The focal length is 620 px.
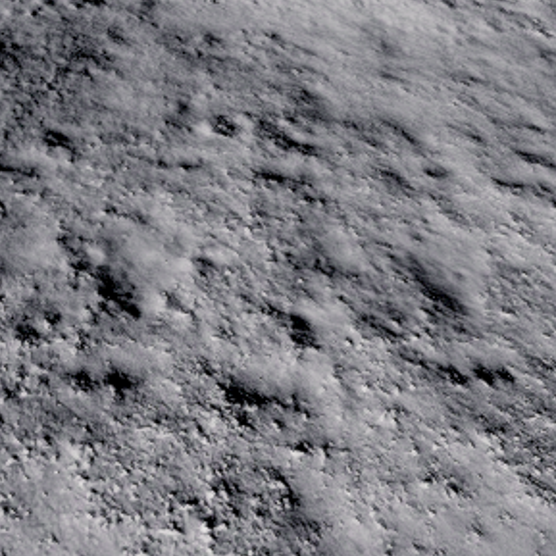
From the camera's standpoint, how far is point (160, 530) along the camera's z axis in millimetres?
6326

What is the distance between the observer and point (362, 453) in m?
6.72

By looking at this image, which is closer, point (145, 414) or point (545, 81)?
point (145, 414)

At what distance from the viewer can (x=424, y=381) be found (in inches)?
287

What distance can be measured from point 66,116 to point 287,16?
6.61 metres

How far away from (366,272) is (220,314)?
2015 millimetres

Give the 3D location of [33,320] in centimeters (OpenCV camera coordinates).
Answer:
(-276, 40, 810)

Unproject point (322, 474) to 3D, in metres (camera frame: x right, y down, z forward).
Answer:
(0.50, 1.88, 6.60)

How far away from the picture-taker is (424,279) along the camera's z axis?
8435 millimetres

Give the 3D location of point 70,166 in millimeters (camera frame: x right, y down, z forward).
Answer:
(-3198, -1841, 10331)

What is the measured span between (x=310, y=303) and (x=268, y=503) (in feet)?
8.33

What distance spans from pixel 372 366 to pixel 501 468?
1779 millimetres

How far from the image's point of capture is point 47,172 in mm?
10216

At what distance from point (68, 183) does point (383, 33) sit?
342 inches

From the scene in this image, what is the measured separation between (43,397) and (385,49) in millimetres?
10518

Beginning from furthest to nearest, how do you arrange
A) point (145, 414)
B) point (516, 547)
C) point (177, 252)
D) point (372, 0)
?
point (372, 0) > point (177, 252) > point (145, 414) > point (516, 547)

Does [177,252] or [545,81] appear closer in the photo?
[177,252]

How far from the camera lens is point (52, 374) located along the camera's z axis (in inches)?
297

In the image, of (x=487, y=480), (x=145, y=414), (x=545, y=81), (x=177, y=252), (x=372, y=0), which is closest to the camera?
(x=487, y=480)

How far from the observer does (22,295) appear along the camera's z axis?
8390 mm

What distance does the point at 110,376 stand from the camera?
24.6 feet

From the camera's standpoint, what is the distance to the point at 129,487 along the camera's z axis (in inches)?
261

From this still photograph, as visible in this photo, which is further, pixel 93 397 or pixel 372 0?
pixel 372 0
